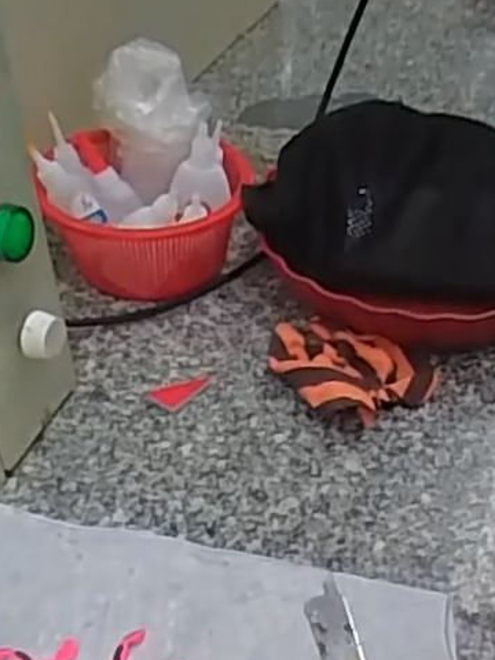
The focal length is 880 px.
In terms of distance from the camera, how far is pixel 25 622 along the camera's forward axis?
449 mm

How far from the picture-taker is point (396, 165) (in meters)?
0.65

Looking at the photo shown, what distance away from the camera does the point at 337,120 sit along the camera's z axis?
0.65 metres

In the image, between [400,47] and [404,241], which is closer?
[404,241]

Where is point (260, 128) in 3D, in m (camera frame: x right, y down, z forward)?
(0.015, -0.189, 0.882)

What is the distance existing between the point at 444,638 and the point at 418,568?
0.05m

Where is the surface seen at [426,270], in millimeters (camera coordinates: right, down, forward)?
(133, -44, 656)

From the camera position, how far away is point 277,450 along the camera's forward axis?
1.783 feet

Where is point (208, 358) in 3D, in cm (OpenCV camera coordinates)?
(-2.6, 2.0, 61.5)

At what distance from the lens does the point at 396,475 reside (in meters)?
0.53

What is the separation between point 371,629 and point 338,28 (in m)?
0.82

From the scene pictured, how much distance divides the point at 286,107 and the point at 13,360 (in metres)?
0.51

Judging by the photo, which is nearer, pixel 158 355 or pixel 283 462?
pixel 283 462

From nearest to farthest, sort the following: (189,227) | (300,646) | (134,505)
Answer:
(300,646), (134,505), (189,227)

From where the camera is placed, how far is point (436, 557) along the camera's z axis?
0.48 metres

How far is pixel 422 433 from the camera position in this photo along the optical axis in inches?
21.77

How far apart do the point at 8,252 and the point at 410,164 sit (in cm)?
31.3

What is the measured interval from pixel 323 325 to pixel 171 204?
0.423 ft

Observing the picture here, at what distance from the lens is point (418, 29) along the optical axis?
1.10m

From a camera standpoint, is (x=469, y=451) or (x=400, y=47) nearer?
(x=469, y=451)

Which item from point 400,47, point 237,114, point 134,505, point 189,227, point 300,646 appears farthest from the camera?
point 400,47

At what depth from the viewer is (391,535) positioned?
1.604ft

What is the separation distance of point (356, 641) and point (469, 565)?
8.3cm
